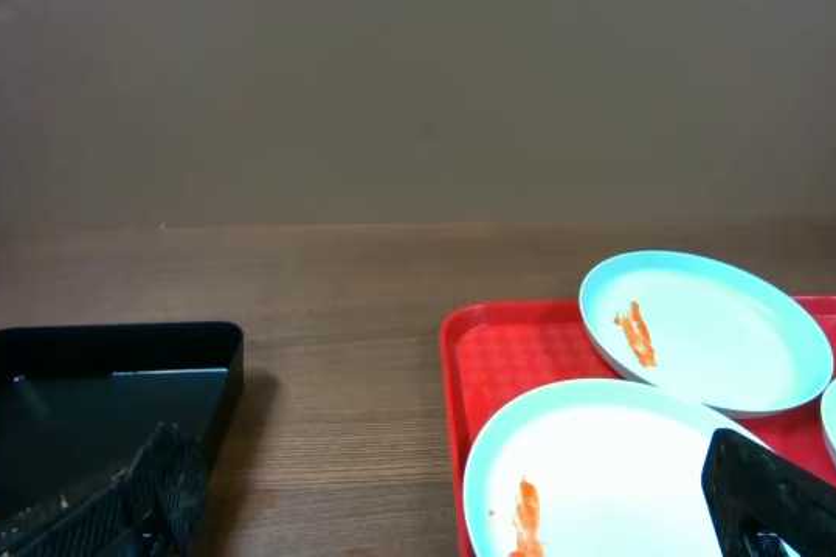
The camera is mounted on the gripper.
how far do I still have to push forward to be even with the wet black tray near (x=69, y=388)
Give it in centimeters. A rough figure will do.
20 cm
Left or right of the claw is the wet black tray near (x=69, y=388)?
left
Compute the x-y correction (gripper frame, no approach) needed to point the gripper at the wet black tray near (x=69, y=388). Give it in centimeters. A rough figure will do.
left by 26 cm and down by 15 cm
